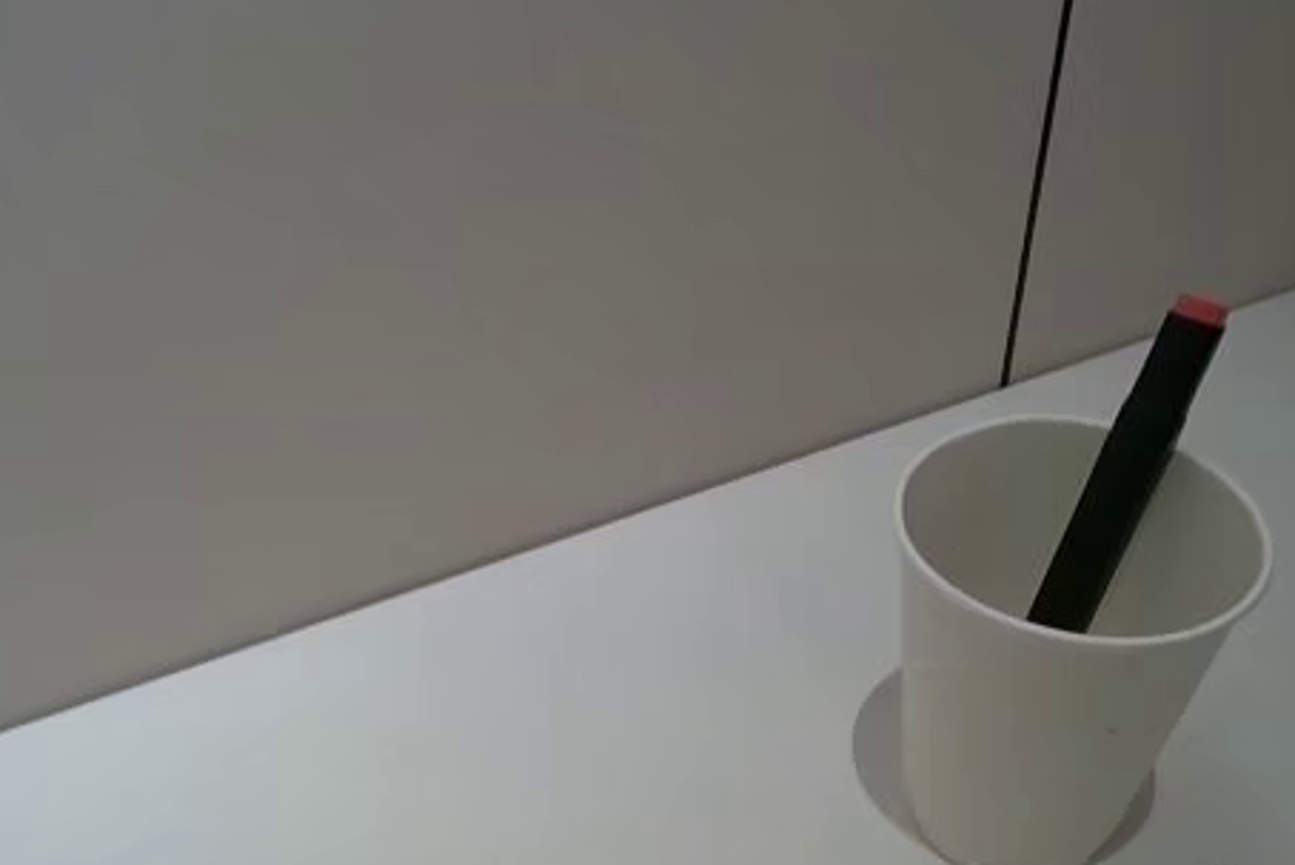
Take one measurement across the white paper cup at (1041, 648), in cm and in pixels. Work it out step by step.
True size ≈ 7.4 cm
Endpoints: (902, 652), (1219, 645)
Apparent size = √((1219 − 902)² + (652 − 645)²) = 317 px
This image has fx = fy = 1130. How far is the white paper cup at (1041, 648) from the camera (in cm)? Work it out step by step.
Distance = focal length × true size / apparent size = 1130 × 7.4 / 317 = 26.4 cm
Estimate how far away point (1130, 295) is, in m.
0.525
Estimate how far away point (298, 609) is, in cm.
41.1
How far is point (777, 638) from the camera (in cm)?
40.0
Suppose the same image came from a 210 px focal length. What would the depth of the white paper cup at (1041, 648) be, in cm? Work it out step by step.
Distance = focal length × true size / apparent size = 210 × 7.4 / 317 = 4.9 cm
